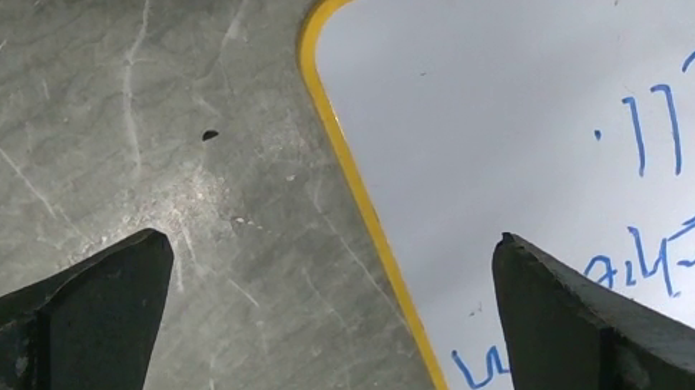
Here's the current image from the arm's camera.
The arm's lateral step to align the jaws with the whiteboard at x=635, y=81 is thirteen centimetres right.
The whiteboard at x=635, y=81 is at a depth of twenty-eight centimetres.
